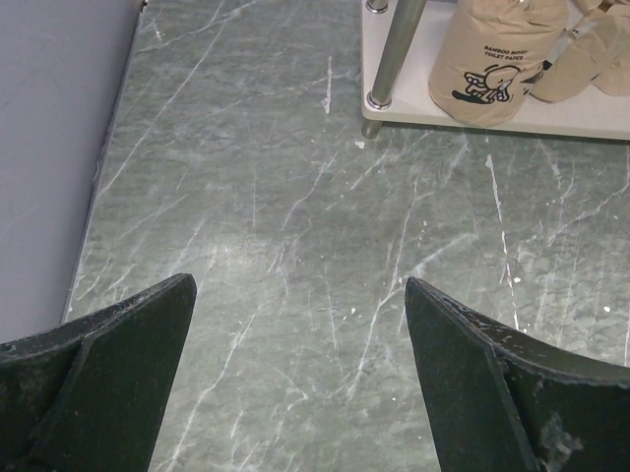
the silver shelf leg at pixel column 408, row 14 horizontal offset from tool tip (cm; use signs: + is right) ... +8.0
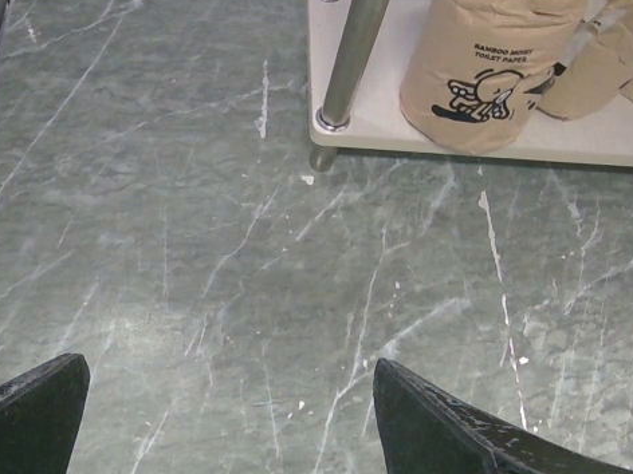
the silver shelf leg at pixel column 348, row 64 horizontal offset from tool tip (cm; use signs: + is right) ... +7.0
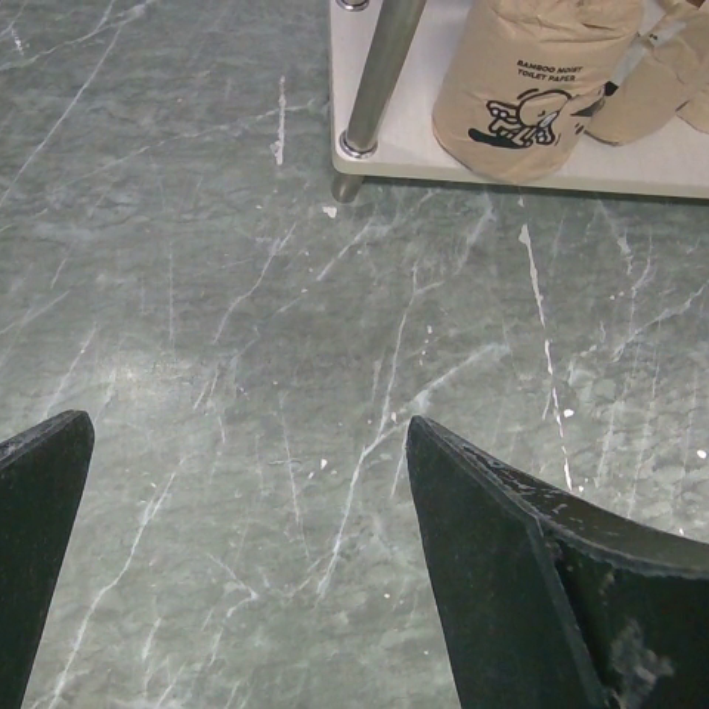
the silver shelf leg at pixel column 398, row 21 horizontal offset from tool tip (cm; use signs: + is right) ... +7.2
